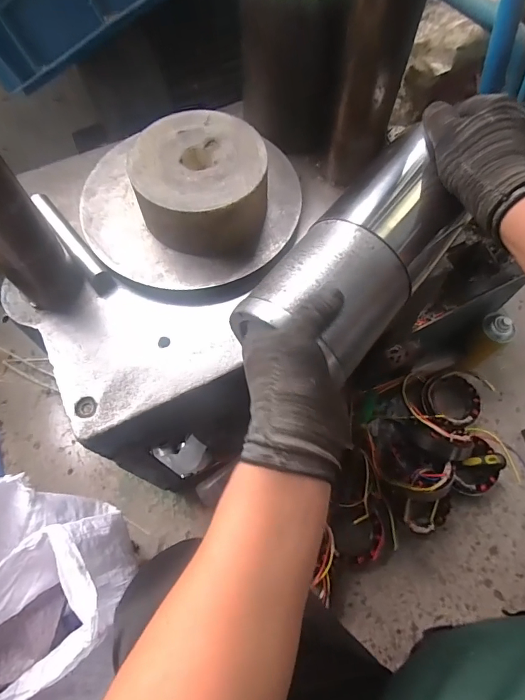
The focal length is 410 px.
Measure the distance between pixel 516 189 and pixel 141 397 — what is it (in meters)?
0.38

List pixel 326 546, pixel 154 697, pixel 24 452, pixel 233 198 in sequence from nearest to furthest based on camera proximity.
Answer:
pixel 154 697 → pixel 233 198 → pixel 326 546 → pixel 24 452

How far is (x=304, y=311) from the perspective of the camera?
29.5 cm

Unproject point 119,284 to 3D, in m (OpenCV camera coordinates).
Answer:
(-0.164, -0.074, 0.472)

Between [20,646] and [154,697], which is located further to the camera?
[20,646]

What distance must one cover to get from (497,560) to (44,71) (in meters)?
1.04

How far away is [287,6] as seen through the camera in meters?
0.43

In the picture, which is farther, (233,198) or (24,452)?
(24,452)

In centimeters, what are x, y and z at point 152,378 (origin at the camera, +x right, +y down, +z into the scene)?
(-11.4, 3.0, 42.8)

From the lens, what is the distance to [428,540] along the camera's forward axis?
29.35 inches

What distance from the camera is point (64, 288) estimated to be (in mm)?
455

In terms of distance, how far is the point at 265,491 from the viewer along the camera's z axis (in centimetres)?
26.2

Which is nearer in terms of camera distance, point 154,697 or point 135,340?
point 154,697

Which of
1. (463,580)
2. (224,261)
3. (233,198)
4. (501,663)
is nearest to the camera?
(501,663)

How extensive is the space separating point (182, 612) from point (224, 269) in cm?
32.6

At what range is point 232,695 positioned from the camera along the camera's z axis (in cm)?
24.2

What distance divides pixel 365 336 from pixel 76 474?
685 mm

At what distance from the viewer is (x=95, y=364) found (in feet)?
1.43

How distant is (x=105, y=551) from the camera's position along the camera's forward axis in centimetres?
48.4

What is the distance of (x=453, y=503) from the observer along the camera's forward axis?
77.3cm

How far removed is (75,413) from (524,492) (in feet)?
2.72

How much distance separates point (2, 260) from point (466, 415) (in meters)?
0.84

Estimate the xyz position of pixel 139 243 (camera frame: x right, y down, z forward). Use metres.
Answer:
(-0.142, -0.123, 0.476)
